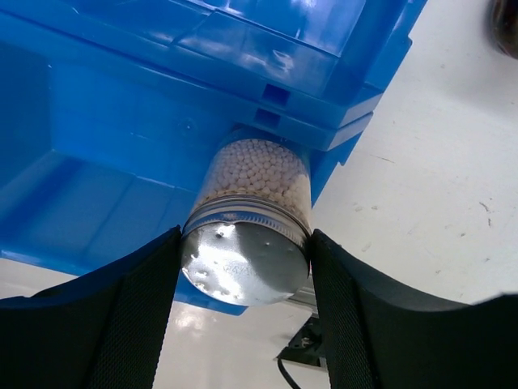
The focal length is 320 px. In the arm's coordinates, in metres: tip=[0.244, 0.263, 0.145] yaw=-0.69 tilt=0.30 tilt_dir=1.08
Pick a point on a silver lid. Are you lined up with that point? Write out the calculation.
Silver lid: at (244, 257)
Going straight down, the gripper lands at: (245, 234)
Error right in the picture: about 0.002 m
Error up in the picture: about 0.005 m (measured parallel to the ground, though from here the point appears below the landing spot)
Picture right, in the arm's axes = (cos(yaw), sin(yaw)) = (cos(-0.69), sin(-0.69)) = (0.771, -0.637)
Picture up, in the arm's axes = (-sin(yaw), cos(yaw)) = (0.637, 0.771)
Move = error right * picture right + error up * picture up = 0.002 * (0.771, -0.637) + 0.005 * (0.637, 0.771) = (0.005, 0.003) m
Goal = tip + move = (0.244, 0.263) + (0.005, 0.003) = (0.249, 0.266) m
Distance to move = sqrt(0.005^2 + 0.003^2) = 0.006 m
Lined up (within 0.02 m)? 0.006 < 0.02, so yes
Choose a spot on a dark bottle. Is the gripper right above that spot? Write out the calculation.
Dark bottle: at (504, 18)
Going straight down, the gripper lands at: (245, 234)
Error right in the picture: about 0.150 m
Error up in the picture: about 0.081 m
Picture right, in the arm's axes = (cos(yaw), sin(yaw)) = (cos(-0.69), sin(-0.69)) = (0.771, -0.637)
Picture up, in the arm's axes = (-sin(yaw), cos(yaw)) = (0.637, 0.771)
Move = error right * picture right + error up * picture up = 0.150 * (0.771, -0.637) + 0.081 * (0.637, 0.771) = (0.167, -0.033) m
Goal = tip + move = (0.244, 0.263) + (0.167, -0.033) = (0.411, 0.230) m
Distance to move = sqrt(0.167^2 + (-0.033)^2) = 0.170 m
Lined up (within 0.02 m)? 0.170 >= 0.02, so no
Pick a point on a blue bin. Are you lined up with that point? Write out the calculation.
Blue bin: at (316, 64)
Going straight down, the gripper lands at: (245, 234)
Error right in the picture: about 0.035 m
Error up in the picture: about 0.057 m
Picture right, in the arm's axes = (cos(yaw), sin(yaw)) = (cos(-0.69), sin(-0.69)) = (0.771, -0.637)
Picture up, in the arm's axes = (-sin(yaw), cos(yaw)) = (0.637, 0.771)
Move = error right * picture right + error up * picture up = 0.035 * (0.771, -0.637) + 0.057 * (0.637, 0.771) = (0.063, 0.022) m
Goal = tip + move = (0.244, 0.263) + (0.063, 0.022) = (0.307, 0.285) m
Distance to move = sqrt(0.063^2 + 0.022^2) = 0.067 m
Lined up (within 0.02 m)? 0.067 >= 0.02, so no
